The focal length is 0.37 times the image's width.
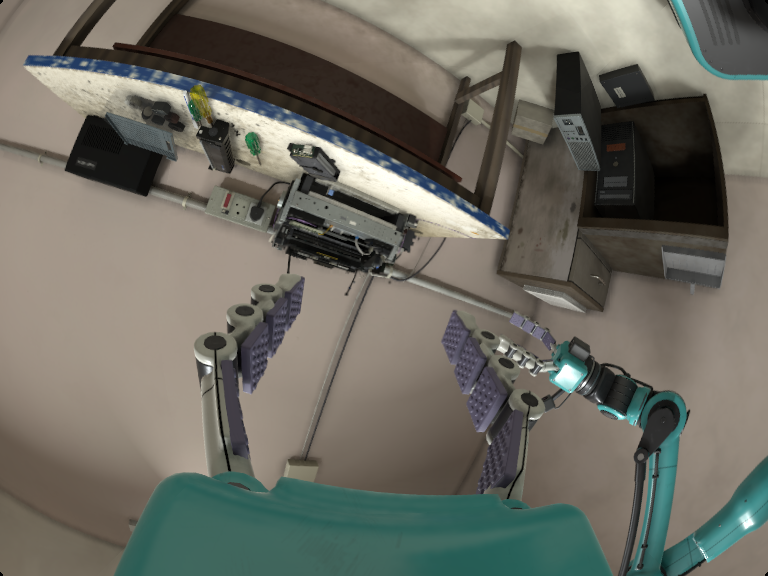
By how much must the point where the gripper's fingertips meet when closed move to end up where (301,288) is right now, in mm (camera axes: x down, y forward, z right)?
(-17, 2, -40)

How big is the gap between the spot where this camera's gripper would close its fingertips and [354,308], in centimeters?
81.0

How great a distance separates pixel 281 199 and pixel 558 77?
0.938 metres

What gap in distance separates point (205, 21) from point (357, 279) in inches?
41.94

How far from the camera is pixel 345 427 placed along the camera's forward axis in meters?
1.010

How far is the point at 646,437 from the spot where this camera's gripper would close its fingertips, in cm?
45.5

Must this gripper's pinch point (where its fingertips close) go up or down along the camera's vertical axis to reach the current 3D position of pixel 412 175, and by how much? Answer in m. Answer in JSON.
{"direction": "up", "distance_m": 0.230}

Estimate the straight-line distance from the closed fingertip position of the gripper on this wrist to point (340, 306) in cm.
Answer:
79.3

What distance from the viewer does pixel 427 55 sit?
0.899 meters

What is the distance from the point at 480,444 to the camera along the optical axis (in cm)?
143.1

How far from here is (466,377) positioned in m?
0.124

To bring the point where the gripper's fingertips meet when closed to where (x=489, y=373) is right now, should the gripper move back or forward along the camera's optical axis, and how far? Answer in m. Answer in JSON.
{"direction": "back", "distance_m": 0.042}

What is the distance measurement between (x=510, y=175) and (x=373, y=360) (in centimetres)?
102.9

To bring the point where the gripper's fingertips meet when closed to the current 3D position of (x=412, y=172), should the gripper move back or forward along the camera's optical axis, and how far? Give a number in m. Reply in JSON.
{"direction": "forward", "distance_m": 0.362}

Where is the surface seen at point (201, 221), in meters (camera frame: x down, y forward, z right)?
(-0.190, 0.693, -0.521)

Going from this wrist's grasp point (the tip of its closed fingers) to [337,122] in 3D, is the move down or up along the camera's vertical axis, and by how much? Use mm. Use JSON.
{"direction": "up", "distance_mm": 339}

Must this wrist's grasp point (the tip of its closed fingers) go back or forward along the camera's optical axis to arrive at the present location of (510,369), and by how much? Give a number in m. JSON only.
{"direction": "back", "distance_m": 0.038}

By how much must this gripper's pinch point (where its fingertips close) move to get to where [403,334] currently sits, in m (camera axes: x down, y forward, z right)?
(0.155, 0.908, 0.076)

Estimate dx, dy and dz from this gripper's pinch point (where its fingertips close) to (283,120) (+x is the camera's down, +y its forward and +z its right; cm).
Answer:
(-28.9, 24.4, -15.9)

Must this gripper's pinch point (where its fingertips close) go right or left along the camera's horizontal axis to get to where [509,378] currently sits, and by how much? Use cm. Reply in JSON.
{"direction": "right", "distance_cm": 5.6}
